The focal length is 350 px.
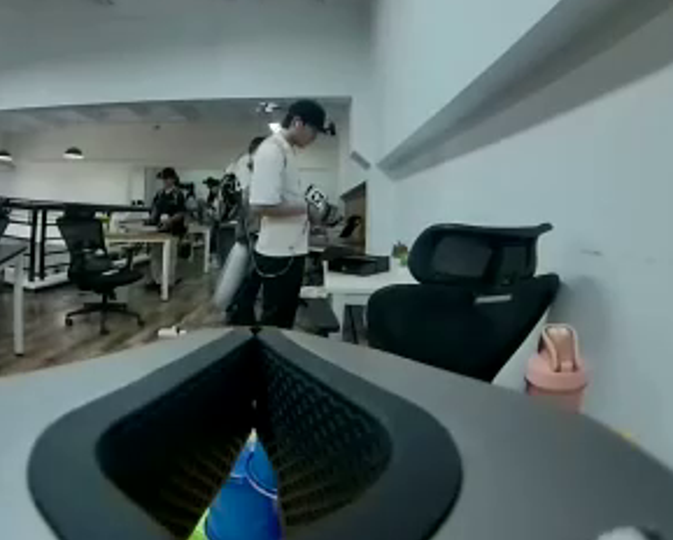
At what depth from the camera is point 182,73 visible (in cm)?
277.5

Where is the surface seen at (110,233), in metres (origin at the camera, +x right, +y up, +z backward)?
(-2.262, 0.255, -3.107)

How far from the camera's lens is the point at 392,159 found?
2.461 metres

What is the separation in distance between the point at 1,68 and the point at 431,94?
4796 millimetres

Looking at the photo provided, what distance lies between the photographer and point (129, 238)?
314.0cm

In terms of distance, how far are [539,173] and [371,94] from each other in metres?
2.342

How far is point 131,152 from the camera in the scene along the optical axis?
13.670 feet

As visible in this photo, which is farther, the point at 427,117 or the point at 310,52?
the point at 310,52

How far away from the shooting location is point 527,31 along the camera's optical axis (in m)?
0.648

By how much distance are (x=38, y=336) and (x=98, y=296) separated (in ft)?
3.396

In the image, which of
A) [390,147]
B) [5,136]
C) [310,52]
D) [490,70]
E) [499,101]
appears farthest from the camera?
[5,136]

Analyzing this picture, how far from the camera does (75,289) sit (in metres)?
3.396

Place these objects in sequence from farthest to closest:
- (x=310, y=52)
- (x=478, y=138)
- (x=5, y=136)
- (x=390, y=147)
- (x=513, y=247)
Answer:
(x=5, y=136), (x=310, y=52), (x=390, y=147), (x=478, y=138), (x=513, y=247)

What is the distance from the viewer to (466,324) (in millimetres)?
872

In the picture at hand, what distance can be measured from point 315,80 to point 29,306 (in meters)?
3.499

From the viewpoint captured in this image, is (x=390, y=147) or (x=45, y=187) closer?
(x=390, y=147)

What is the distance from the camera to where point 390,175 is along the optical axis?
9.550ft

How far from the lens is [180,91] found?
2.816 metres

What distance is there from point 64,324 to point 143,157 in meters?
2.770

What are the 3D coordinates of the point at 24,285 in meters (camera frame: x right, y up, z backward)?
(-3.285, -0.401, -2.975)

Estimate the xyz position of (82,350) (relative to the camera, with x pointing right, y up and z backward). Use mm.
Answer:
(-1715, -675, -2141)

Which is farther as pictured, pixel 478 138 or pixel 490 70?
pixel 478 138

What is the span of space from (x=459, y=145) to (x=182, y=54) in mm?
2818
